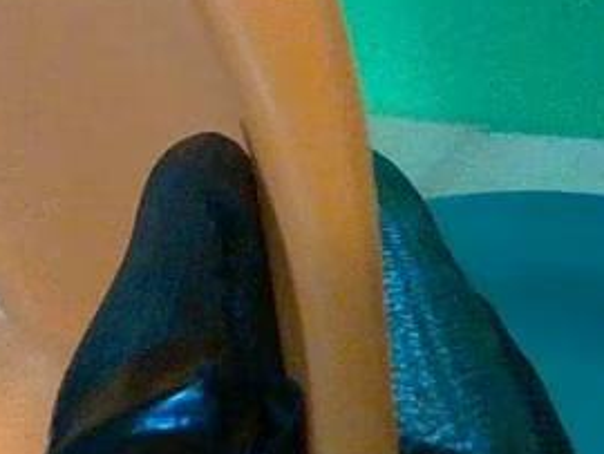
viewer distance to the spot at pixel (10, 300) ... 176 mm
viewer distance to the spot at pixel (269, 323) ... 67 mm
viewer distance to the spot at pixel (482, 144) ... 418 mm
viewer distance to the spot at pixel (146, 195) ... 80 mm
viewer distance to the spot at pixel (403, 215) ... 76 mm
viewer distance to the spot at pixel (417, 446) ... 64 mm
